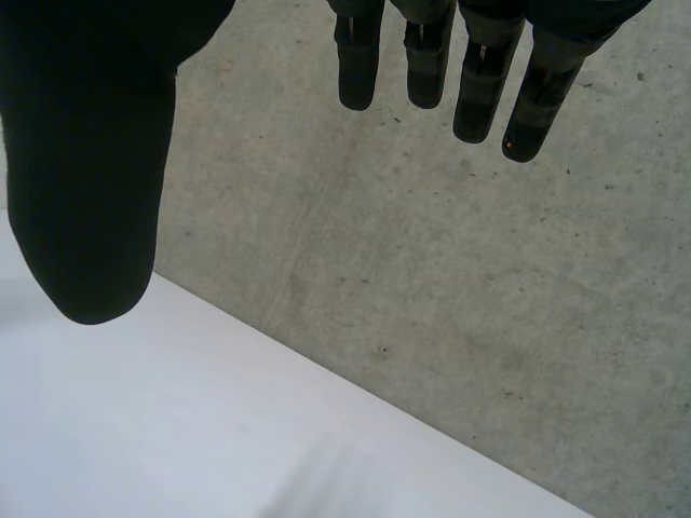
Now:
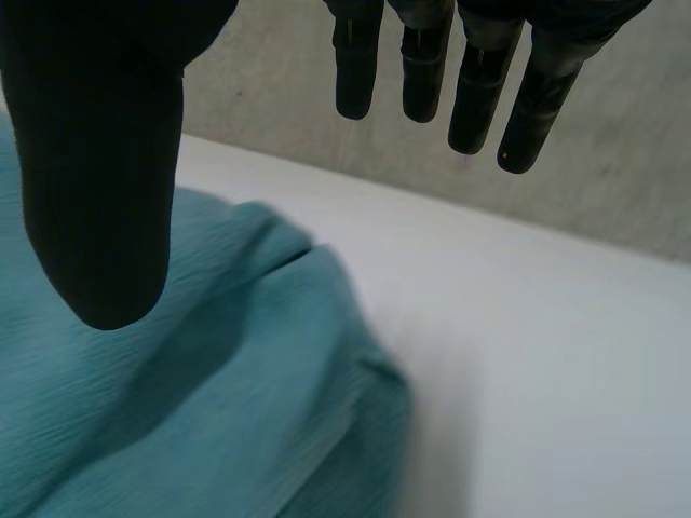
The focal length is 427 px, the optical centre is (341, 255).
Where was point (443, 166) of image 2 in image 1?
[362, 352]
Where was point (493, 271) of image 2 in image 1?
[383, 489]
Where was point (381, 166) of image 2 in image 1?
[305, 337]
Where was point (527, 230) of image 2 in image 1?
[431, 437]
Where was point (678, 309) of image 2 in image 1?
out of view
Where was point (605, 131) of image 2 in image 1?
[511, 358]
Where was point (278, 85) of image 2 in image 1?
[225, 237]
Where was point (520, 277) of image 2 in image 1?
[408, 502]
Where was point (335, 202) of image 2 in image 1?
[246, 370]
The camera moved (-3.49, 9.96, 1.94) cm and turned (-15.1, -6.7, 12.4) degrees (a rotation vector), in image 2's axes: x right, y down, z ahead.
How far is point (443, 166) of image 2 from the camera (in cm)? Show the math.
In image 1: (362, 352)
Lens distortion: small
Corrected for the turn = (362, 352) rotated by (15.1, 6.7, -12.4) degrees = (420, 227)
Parallax in y = 227 − 166 = 61 px
Pixels from centre = 227 − 255 = -28 px
Depth = (focal length × move down − pixels from centre × move ahead) ÷ parallax = (427 × 9.96 − (-28) × 1.94) ÷ 61 = (4252.92 − (-54.32)) ÷ 61 = 4307.24 ÷ 61 = 70.6 cm
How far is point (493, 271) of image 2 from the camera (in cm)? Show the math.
In image 1: (383, 489)
Lens distortion: small
Corrected for the turn = (383, 489) rotated by (15.1, 6.7, -12.4) degrees = (462, 345)
Parallax in y = 345 − 271 = 74 px
Pixels from centre = 345 − 255 = 90 px
Depth = (focal length × move down − pixels from centre × move ahead) ÷ parallax = (427 × 9.96 − 90 × 1.94) ÷ 74 = (4252.92 − 174.6) ÷ 74 = 4078.32 ÷ 74 = 55.1 cm
